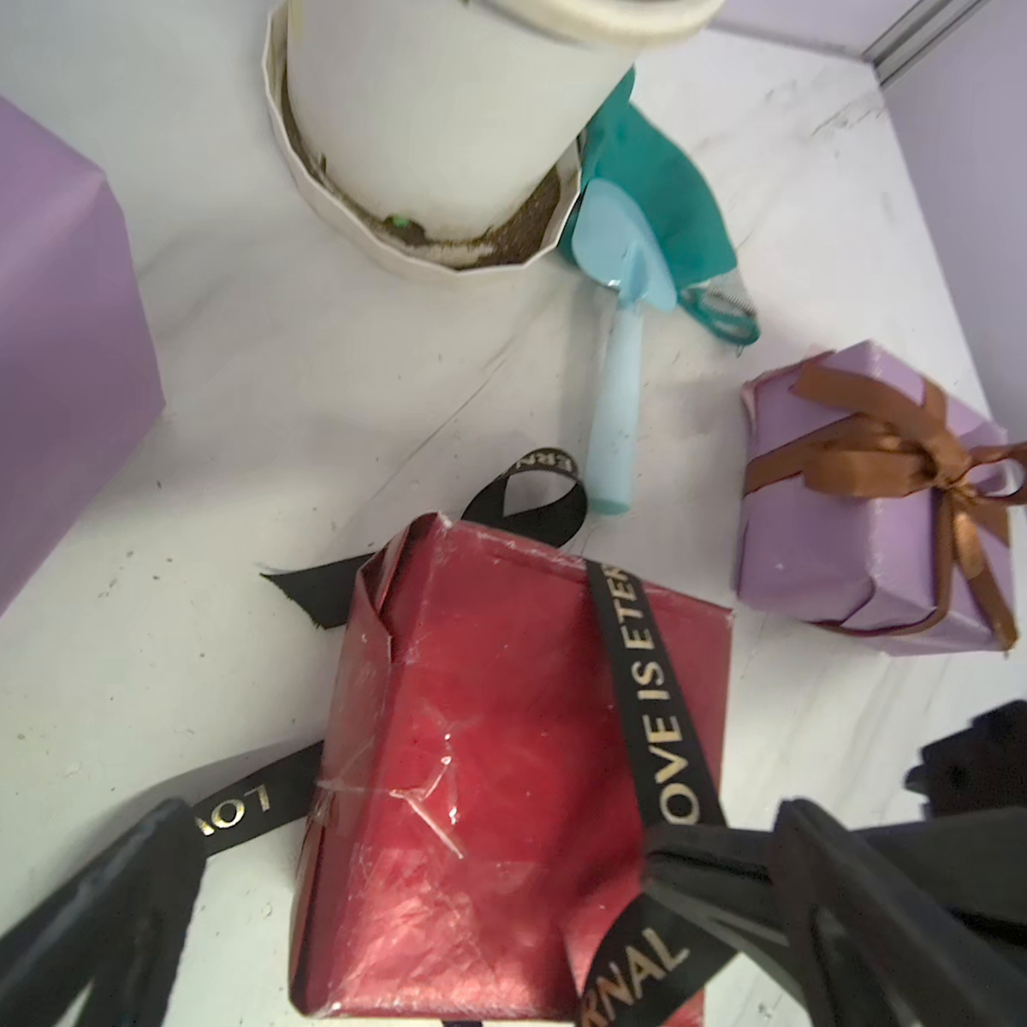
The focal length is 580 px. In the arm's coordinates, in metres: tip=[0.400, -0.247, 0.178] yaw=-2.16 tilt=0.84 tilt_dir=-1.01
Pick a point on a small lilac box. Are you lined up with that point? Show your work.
Small lilac box: at (836, 558)
Where the gripper would land if lowered straight down: (378, 768)
Error right in the picture ≈ 0.230 m
Error up in the picture ≈ 0.078 m
Picture right, in the arm's axes = (cos(yaw), sin(yaw)) = (cos(-2.16), sin(-2.16)) = (-0.556, -0.831)
Picture up, in the arm's axes = (-sin(yaw), cos(yaw)) = (0.831, -0.556)
Move = error right × picture right + error up × picture up = 0.230 × (-0.556, -0.831) + 0.078 × (0.831, -0.556) = (-0.063, -0.234) m
Goal = tip + move = (0.400, -0.247) + (-0.063, -0.234) = (0.337, -0.481) m
Length of the move = √((-0.063)² + (-0.234)²) = 0.242 m
Lined up (within 0.02 m)? 0.242 ≥ 0.02, so no
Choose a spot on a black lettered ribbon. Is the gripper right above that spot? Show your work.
Black lettered ribbon: at (317, 586)
Where the gripper would land if lowered straight down: (378, 768)
Error right in the picture ≈ -0.011 m
Error up in the picture ≈ 0.059 m
Picture right, in the arm's axes = (cos(yaw), sin(yaw)) = (cos(-2.16), sin(-2.16)) = (-0.556, -0.831)
Picture up, in the arm's axes = (-sin(yaw), cos(yaw)) = (0.831, -0.556)
Move = error right × picture right + error up × picture up = -0.011 × (-0.556, -0.831) + 0.059 × (0.831, -0.556) = (0.055, -0.024) m
Goal = tip + move = (0.400, -0.247) + (0.055, -0.024) = (0.455, -0.271) m
Length of the move = √(0.055² + (-0.024)²) = 0.060 m
Lined up (within 0.02 m)? 0.060 ≥ 0.02, so no
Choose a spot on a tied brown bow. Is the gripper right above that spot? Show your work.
Tied brown bow: at (887, 454)
Where the gripper would land if lowered straight down: (378, 768)
Error right in the picture ≈ 0.246 m
Error up in the picture ≈ 0.123 m
Picture right, in the arm's axes = (cos(yaw), sin(yaw)) = (cos(-2.16), sin(-2.16)) = (-0.556, -0.831)
Picture up, in the arm's axes = (-sin(yaw), cos(yaw)) = (0.831, -0.556)
Move = error right × picture right + error up × picture up = 0.246 × (-0.556, -0.831) + 0.123 × (0.831, -0.556) = (-0.035, -0.273) m
Goal = tip + move = (0.400, -0.247) + (-0.035, -0.273) = (0.365, -0.520) m
Length of the move = √((-0.035)² + (-0.273)²) = 0.275 m
Lined up (within 0.02 m)? 0.275 ≥ 0.02, so no
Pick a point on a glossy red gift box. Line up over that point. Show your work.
Glossy red gift box: at (471, 850)
Where the gripper would land if lowered straight down: (378, 768)
Error right in the picture ≈ 0.029 m
Error up in the picture ≈ -0.022 m
Picture right, in the arm's axes = (cos(yaw), sin(yaw)) = (cos(-2.16), sin(-2.16)) = (-0.556, -0.831)
Picture up, in the arm's axes = (-sin(yaw), cos(yaw)) = (0.831, -0.556)
Move = error right × picture right + error up × picture up = 0.029 × (-0.556, -0.831) + (-0.022) × (0.831, -0.556) = (-0.034, -0.012) m
Goal = tip + move = (0.400, -0.247) + (-0.034, -0.012) = (0.366, -0.259) m
Length of the move = √((-0.034)² + (-0.012)²) = 0.036 m
Lined up to begin with (within 0.02 m)? 0.036 ≥ 0.02, so no
